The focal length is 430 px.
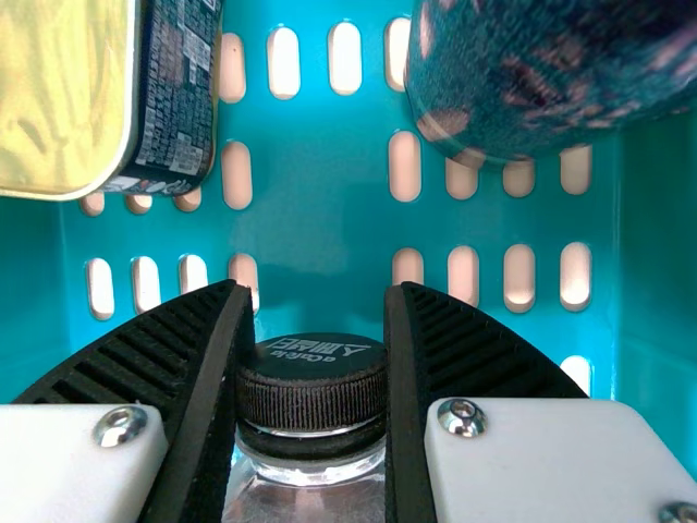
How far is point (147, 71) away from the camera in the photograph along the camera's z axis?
0.10m

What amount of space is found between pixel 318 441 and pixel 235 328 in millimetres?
32

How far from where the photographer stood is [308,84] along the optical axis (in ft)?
0.46

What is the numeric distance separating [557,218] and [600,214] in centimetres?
1.3

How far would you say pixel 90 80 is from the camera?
0.311ft

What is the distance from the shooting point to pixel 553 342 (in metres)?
0.14

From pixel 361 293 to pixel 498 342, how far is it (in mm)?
61

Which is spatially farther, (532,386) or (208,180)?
(208,180)

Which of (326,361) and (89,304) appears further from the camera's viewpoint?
(89,304)

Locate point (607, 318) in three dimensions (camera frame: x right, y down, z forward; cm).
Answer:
(8.5, 2.1, 13.9)

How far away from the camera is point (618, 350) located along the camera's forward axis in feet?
0.46

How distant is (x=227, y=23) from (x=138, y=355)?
0.359 feet

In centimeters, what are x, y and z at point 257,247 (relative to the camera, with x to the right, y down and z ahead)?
(-3.2, -0.2, 14.7)

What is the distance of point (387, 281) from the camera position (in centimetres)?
14.6

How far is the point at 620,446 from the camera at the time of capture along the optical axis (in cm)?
6.2

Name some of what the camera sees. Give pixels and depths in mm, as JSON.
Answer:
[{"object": "dark blue-green package", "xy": [545, 76], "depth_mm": 58}, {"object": "rectangular tin", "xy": [76, 98], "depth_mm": 95}, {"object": "coffee bottle", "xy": [313, 381], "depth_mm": 93}]

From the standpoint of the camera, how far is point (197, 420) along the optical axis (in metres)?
0.07

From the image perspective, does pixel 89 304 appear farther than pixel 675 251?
Yes
